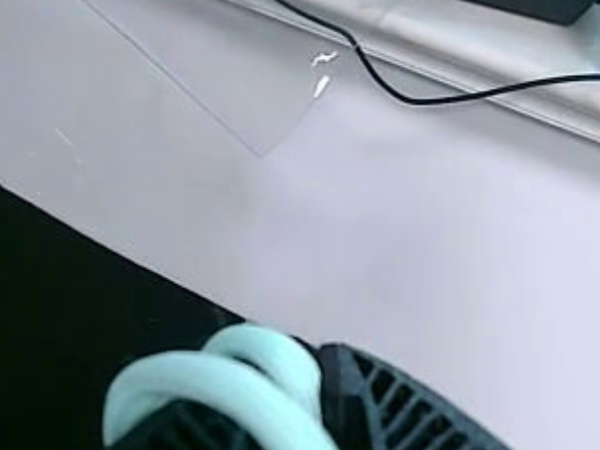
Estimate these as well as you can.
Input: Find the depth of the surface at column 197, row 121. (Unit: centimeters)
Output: 54.5 centimeters
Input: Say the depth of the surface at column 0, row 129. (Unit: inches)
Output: 26.3 inches
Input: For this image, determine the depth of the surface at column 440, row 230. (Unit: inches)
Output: 19.1 inches
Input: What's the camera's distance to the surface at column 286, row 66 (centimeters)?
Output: 48.2 centimeters
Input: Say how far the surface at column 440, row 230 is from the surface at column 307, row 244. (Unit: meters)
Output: 0.093 meters
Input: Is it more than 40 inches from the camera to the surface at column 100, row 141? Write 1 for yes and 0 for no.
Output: 0
